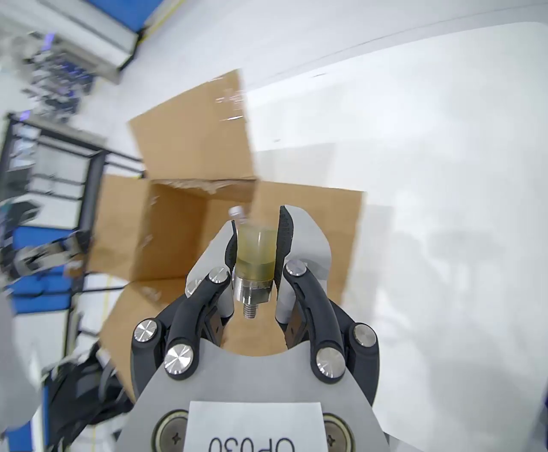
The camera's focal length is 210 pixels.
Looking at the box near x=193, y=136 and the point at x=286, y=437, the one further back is the box near x=193, y=136.
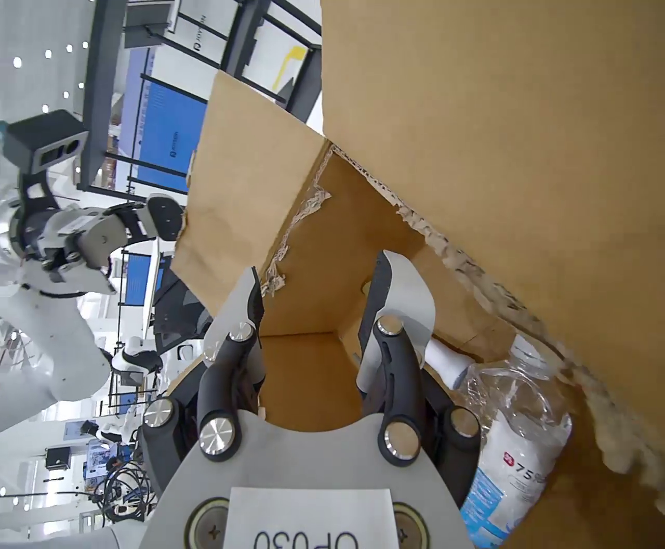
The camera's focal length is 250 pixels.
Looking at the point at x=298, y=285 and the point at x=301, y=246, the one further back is the point at x=298, y=285.
